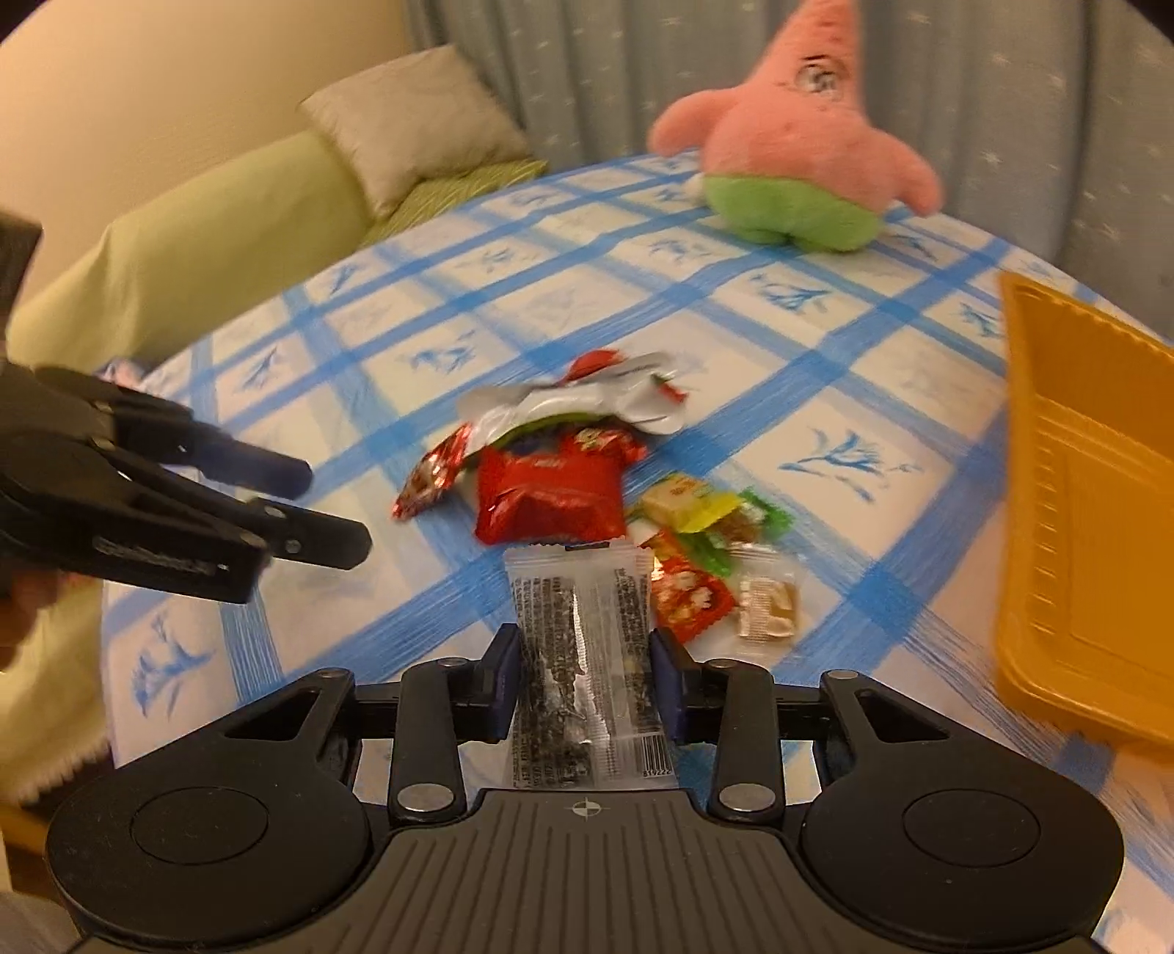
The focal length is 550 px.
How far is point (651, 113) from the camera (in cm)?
81.5
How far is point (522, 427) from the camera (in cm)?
25.0
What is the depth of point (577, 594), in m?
0.147
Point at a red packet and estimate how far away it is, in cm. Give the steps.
Position in the image: (556, 498)
Edges: (479, 495), (621, 502)
Apparent span = √((621 - 479)² + (502 - 495)²) = 142 px
Actual span ≈ 5.9 cm
Depth = focal length × actual span / apparent span = 550 × 5.9 / 142 = 22.9 cm
